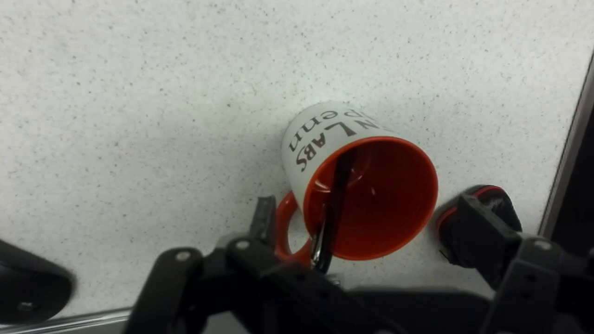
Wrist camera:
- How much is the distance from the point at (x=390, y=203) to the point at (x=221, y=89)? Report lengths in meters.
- Around 0.152 m, point to point.
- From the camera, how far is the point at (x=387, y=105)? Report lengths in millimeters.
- Roughly 287 mm.
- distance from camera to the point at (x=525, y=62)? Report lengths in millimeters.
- That's 296 mm.
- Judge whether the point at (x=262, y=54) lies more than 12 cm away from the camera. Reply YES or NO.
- YES.
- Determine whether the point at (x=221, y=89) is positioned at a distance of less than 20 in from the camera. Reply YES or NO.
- YES.
